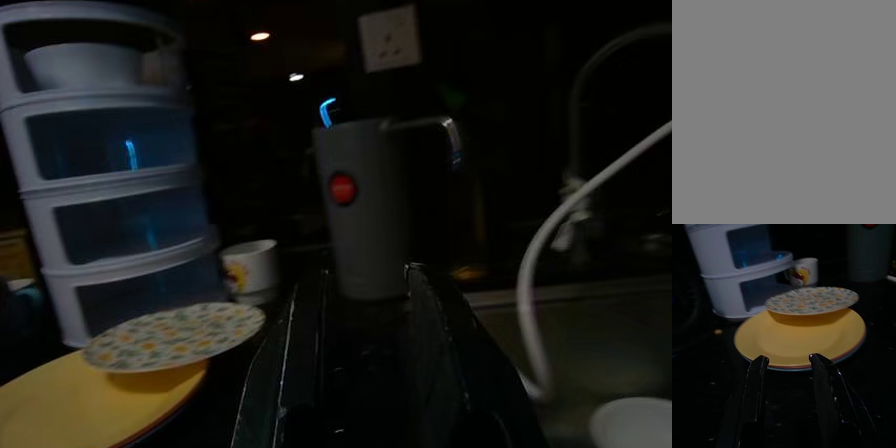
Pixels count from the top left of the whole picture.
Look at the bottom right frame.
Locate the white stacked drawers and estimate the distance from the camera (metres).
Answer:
(740,267), 0.430 metres

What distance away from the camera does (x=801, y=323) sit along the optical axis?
1.260 ft

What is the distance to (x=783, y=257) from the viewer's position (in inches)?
18.22

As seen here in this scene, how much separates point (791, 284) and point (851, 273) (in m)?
0.175

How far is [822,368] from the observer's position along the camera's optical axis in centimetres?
9.1

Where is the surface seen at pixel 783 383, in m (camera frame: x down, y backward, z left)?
(0.063, -0.264, 0.000)

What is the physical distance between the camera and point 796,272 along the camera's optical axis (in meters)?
0.547

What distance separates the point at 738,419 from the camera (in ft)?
0.210

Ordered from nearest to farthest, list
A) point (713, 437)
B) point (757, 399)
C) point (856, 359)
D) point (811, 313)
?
point (757, 399) → point (713, 437) → point (856, 359) → point (811, 313)

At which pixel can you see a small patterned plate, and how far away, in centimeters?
(813, 300), 43.8 centimeters

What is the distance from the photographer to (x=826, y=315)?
37.4 centimetres

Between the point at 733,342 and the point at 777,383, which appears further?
the point at 733,342

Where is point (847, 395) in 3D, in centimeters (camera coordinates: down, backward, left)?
(2.2, -7.4, -2.3)

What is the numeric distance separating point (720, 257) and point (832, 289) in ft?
0.859

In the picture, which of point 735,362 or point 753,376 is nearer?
point 753,376

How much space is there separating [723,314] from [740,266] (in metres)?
0.125

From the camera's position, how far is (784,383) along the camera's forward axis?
264 millimetres

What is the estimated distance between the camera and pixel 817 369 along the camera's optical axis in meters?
0.098

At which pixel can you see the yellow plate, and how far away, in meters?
[798, 341], 0.339 meters

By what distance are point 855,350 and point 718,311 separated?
354 mm
